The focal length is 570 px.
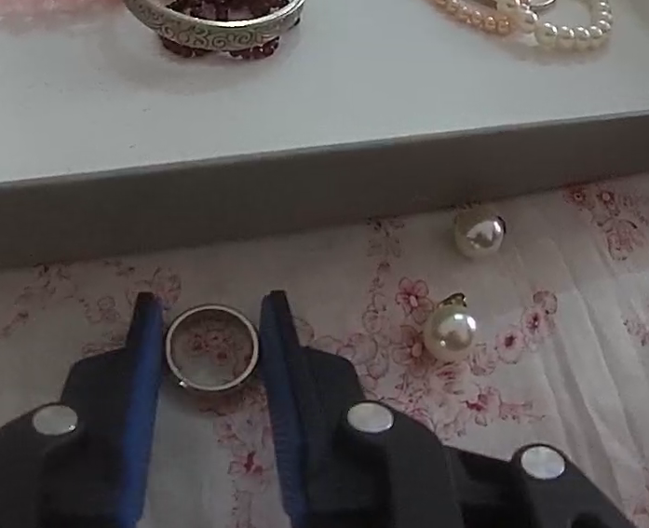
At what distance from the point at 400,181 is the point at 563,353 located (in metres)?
0.063

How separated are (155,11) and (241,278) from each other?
89 mm

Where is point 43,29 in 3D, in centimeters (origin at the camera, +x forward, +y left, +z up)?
(16.9, 9.6, 8.0)

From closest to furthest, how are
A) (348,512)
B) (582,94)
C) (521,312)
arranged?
(348,512), (521,312), (582,94)

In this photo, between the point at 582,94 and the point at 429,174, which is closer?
the point at 429,174

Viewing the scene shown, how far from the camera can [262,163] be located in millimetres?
113

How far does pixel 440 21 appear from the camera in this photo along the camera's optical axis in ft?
0.660

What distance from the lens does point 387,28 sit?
0.634 ft

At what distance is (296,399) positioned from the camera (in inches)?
3.40

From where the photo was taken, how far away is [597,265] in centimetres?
15.5

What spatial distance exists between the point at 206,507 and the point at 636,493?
0.344 feet

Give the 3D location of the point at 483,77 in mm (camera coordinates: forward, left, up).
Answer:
(187, -58, 62)

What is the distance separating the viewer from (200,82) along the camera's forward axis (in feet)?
0.544

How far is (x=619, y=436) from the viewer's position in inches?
5.11

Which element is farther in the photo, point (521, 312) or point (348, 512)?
point (521, 312)

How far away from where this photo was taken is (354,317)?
13.7 cm

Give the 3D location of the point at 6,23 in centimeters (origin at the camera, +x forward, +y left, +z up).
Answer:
(16.7, 11.2, 8.4)

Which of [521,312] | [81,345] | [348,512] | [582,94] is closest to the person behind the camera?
[348,512]

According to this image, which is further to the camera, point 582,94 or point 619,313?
point 582,94

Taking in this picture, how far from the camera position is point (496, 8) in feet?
0.695

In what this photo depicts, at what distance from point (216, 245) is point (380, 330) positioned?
45 millimetres

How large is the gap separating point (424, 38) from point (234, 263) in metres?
0.114

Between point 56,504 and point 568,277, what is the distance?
138 millimetres
